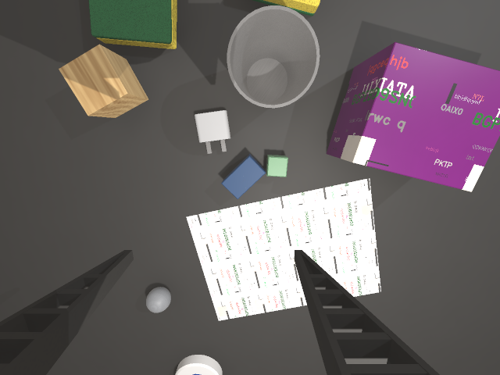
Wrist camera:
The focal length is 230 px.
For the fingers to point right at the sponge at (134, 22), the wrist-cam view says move up.
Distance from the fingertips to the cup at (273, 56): 0.29 meters.
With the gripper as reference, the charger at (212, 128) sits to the left.
